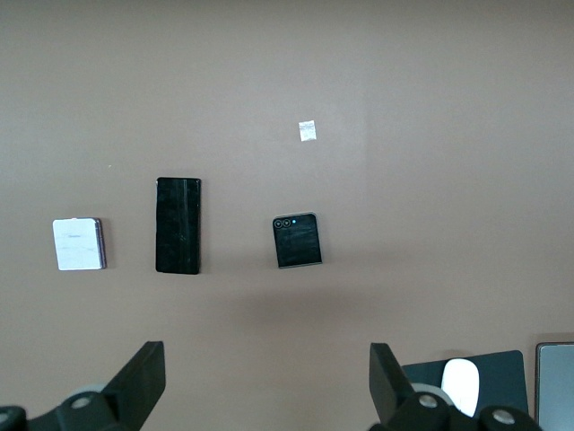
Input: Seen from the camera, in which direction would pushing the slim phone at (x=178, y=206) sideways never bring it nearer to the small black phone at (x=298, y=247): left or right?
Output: left
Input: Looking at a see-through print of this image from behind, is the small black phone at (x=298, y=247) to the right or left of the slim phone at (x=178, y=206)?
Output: left
